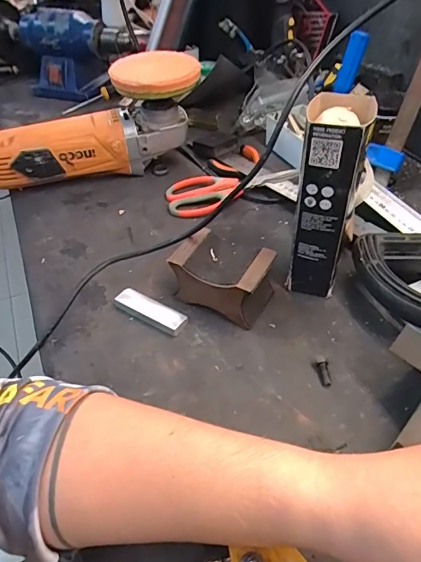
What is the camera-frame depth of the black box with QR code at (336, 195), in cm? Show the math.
Opposite edges: (345, 93), (303, 293)
Physical size parallel to the image plane ≈ 20.2 cm
Apparent size = √((345 - 303)² + (293 - 93)²) = 204 px
Focal length ≈ 430 px
Depth = focal length × physical size / apparent size = 430 × 20.2 / 204 = 42.6 cm
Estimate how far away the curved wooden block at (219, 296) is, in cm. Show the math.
Opposite edges: (172, 253), (271, 297)
Physical size parallel to the image plane ≈ 11.5 cm
Apparent size = √((271 - 172)² + (297 - 253)²) = 108 px
Depth = focal length × physical size / apparent size = 430 × 11.5 / 108 = 45.8 cm
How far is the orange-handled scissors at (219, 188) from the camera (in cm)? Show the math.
Opposite edges: (167, 203), (298, 177)
Physical size parallel to the image plane ≈ 18.6 cm
Apparent size = √((298 - 167)² + (203 - 177)²) = 134 px
Depth = focal length × physical size / apparent size = 430 × 18.6 / 134 = 59.7 cm
